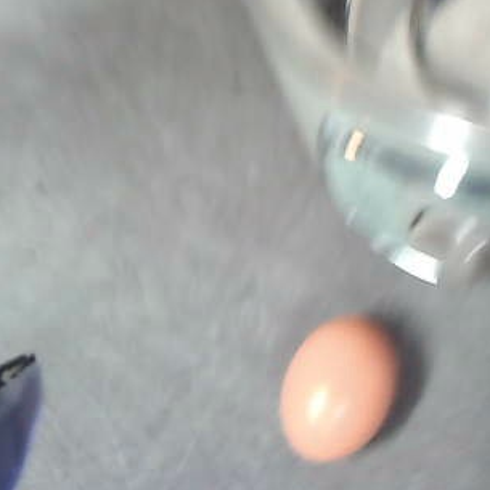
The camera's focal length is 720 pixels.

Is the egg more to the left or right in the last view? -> right
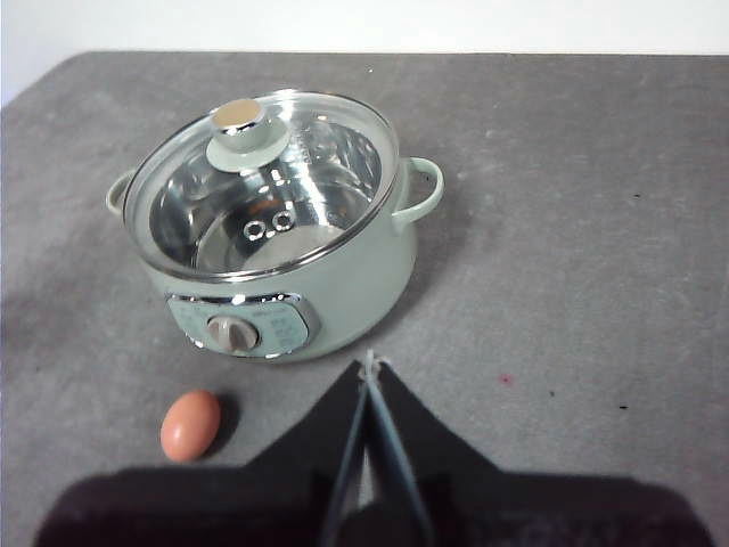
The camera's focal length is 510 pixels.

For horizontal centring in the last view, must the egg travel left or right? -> right
